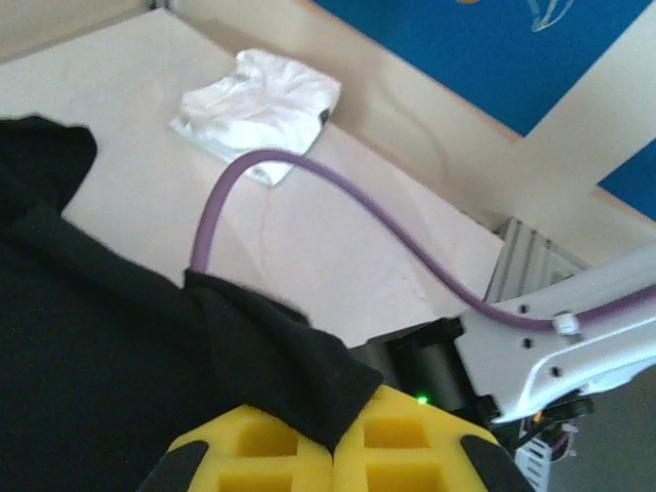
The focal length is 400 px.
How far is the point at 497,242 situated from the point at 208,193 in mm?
443

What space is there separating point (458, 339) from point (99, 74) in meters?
0.593

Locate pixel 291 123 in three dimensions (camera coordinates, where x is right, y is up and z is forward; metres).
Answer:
(-0.051, 0.169, 0.558)

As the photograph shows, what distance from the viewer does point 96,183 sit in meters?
0.471

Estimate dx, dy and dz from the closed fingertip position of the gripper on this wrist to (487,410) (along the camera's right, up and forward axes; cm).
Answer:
(8.5, -5.6, 12.6)

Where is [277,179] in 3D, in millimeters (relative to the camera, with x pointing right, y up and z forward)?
(-69, 88, 543)

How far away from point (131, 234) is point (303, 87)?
0.338 metres

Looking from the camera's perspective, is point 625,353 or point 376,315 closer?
point 625,353

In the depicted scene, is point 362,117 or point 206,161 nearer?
point 206,161

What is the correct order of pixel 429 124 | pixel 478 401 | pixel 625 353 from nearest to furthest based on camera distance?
pixel 625 353 → pixel 478 401 → pixel 429 124

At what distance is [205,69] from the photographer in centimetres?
63.7

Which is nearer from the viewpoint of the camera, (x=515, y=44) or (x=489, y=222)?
(x=515, y=44)

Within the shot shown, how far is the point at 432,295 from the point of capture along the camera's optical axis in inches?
21.20

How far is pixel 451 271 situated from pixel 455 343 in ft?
1.144

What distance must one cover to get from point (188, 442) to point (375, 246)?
0.498 m

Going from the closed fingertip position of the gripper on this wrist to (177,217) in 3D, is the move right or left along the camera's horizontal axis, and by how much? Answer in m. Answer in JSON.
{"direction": "left", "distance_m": 0.182}

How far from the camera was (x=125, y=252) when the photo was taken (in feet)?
1.436

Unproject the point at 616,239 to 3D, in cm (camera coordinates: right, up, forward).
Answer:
(44.8, 0.9, 62.1)

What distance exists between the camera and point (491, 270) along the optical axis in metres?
0.599

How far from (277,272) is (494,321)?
0.990ft

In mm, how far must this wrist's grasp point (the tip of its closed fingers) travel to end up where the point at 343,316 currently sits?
390

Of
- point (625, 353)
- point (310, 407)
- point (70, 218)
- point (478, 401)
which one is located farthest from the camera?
point (70, 218)

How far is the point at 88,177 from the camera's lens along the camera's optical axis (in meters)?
0.472

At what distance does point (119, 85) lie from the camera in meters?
0.563

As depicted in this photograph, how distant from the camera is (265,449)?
0.239 feet

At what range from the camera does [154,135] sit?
0.535 metres

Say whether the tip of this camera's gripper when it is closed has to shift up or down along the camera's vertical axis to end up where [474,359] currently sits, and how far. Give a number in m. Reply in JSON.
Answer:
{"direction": "down", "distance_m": 0.030}
